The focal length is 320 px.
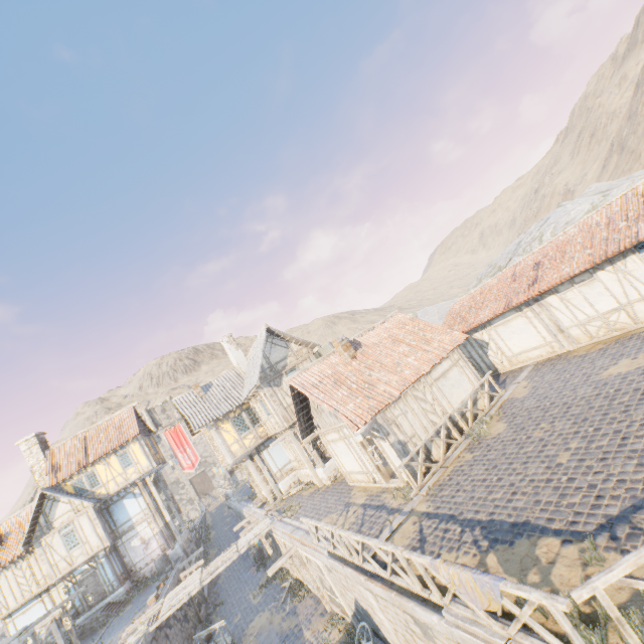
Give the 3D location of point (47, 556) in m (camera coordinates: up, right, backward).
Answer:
(-16.63, -19.41, -22.80)

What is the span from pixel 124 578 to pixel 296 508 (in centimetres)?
1700

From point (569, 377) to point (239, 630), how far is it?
20.3 metres

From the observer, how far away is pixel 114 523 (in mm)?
24906

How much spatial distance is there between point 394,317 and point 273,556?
61.7ft

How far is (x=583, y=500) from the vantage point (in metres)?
6.70

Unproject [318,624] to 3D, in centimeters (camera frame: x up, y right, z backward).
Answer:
(-1284, -15, -1367)

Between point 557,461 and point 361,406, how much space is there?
6.10m

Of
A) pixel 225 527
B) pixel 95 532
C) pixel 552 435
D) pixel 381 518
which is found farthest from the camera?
pixel 225 527

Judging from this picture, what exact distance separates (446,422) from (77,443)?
29.5 m

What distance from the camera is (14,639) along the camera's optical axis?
16.3m

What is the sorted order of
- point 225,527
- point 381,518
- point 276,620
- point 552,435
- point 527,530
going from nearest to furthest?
point 527,530 → point 552,435 → point 381,518 → point 276,620 → point 225,527

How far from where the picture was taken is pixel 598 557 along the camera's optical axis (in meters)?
5.37

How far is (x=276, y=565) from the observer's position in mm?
13914

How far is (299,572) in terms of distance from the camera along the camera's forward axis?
56.3 ft

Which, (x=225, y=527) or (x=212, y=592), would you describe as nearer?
(x=212, y=592)

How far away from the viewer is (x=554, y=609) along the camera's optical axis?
13.3 feet

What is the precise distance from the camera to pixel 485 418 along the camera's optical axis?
12812 mm

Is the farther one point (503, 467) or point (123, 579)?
point (123, 579)

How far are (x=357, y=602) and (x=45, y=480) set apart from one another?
91.7ft

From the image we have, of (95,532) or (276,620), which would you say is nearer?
(276,620)

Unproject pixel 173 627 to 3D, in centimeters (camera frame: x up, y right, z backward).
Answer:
(-1660, -807, -1750)

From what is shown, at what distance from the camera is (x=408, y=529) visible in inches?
379
